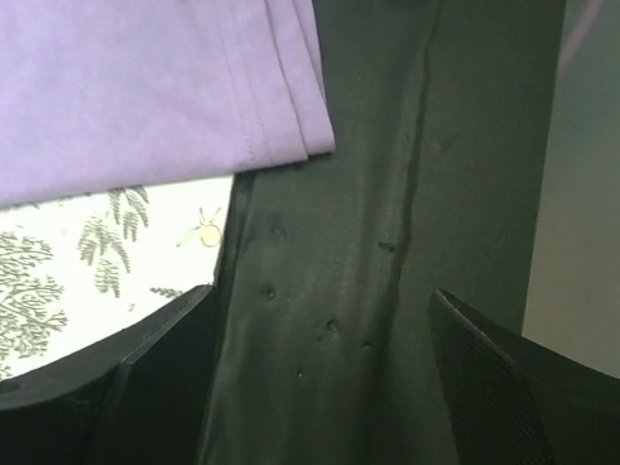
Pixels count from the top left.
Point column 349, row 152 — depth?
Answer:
Point column 349, row 152 sits about 7.8 inches away.
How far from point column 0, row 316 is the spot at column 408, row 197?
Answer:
Straight line: 6.4 inches.
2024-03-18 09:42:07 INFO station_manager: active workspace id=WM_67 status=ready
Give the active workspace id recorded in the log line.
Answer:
WM_67
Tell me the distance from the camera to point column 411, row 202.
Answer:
Somewhere near 7.8 inches.
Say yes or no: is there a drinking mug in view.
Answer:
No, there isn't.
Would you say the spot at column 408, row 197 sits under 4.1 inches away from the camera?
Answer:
no
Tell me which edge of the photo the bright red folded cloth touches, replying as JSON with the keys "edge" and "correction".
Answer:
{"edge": "top and left", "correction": "the folded cloth is pale purple, not bright red"}
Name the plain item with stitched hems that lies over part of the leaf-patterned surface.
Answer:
A folded lilac cloth
